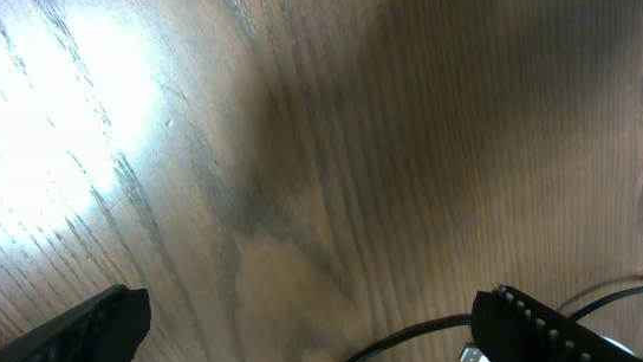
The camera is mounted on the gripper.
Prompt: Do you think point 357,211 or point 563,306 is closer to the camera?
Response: Point 357,211.

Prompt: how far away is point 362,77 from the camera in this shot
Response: About 16.8 cm.

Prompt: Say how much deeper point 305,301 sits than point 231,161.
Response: About 3.9 cm.

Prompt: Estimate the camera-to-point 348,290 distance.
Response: About 21.2 cm.

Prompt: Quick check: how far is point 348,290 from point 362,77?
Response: About 11.4 cm.

